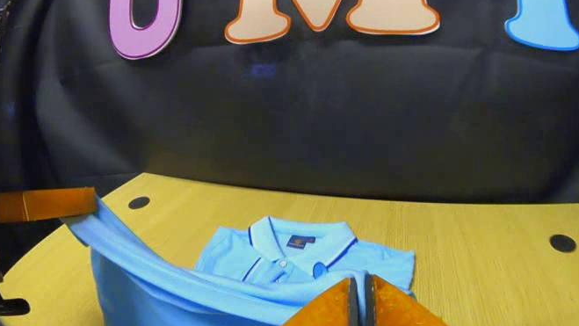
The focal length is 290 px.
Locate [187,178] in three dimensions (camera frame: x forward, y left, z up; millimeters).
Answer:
(657, 252, -43)

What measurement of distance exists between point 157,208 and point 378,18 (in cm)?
58.6

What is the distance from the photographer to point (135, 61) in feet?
1.71

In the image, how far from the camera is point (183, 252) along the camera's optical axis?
423 mm

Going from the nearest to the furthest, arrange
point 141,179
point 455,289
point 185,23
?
1. point 455,289
2. point 185,23
3. point 141,179

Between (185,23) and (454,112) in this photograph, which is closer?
(454,112)

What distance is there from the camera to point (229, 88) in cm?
50.5

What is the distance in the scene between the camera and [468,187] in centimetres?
45.5

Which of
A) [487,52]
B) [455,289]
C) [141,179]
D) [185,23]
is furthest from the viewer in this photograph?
[141,179]

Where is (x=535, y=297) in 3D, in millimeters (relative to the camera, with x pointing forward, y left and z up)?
(215, -297, -207)

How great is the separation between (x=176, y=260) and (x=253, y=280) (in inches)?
5.48

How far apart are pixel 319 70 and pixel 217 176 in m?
0.34

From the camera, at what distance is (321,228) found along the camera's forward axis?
17.73 inches

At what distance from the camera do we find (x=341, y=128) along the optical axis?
0.48 metres

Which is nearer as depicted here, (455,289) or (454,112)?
(455,289)

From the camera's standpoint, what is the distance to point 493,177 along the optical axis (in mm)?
430

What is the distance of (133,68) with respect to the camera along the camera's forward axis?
1.740 ft

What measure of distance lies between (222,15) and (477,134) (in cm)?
52.1

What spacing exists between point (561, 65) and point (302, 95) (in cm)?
49.2

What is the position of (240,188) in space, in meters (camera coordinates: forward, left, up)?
(0.616, 0.111, -0.063)

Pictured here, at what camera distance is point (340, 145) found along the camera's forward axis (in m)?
0.50

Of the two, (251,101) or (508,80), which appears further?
(251,101)

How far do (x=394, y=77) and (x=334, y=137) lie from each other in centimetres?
15.9
